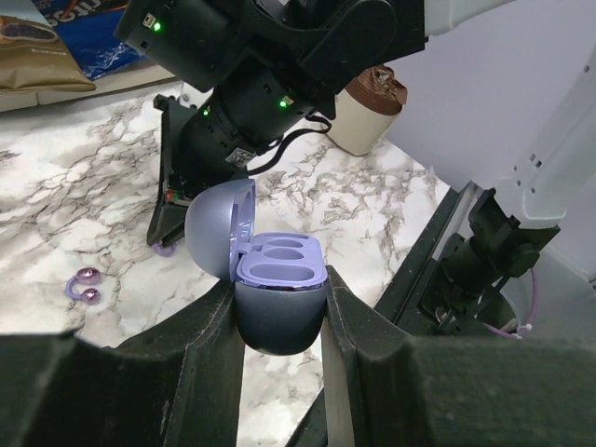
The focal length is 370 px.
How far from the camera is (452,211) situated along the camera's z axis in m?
0.649

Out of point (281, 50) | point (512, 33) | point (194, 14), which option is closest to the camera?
point (194, 14)

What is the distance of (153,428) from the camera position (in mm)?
29

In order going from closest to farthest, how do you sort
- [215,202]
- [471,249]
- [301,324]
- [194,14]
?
[301,324] < [215,202] < [194,14] < [471,249]

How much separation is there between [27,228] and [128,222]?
0.270 feet

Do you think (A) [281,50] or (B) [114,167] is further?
(B) [114,167]

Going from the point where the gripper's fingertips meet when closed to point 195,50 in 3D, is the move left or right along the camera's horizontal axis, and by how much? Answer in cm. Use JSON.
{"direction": "left", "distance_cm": 5.4}

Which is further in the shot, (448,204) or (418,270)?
(448,204)

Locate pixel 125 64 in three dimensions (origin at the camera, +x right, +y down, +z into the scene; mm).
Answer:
(-220, -205, 454)

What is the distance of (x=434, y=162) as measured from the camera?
754mm

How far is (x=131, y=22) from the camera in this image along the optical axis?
0.192 m

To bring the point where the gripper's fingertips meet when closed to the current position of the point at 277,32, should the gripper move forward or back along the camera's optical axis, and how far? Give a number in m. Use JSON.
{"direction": "forward", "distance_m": 0.055}

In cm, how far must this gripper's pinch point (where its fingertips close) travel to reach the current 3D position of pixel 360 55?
13.7

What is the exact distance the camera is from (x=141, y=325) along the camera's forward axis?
0.997ft

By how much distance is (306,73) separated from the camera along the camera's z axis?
234 millimetres

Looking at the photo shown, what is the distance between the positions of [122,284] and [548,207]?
0.426 metres

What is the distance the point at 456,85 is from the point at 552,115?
1.190 ft

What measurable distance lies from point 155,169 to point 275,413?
0.414m

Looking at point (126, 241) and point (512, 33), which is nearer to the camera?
point (126, 241)

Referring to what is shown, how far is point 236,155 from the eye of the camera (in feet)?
0.906

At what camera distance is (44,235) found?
0.321m

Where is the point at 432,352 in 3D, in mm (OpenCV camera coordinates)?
(12, 12, 34)

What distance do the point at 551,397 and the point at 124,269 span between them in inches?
13.77

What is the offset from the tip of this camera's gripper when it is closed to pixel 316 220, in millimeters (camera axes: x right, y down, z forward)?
(27, -29, 333)

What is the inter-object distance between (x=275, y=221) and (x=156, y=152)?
0.168 metres

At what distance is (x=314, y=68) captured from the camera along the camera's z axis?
0.211 meters

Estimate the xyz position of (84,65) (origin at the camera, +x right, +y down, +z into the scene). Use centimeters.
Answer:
(-25.5, -19.2, 42.6)
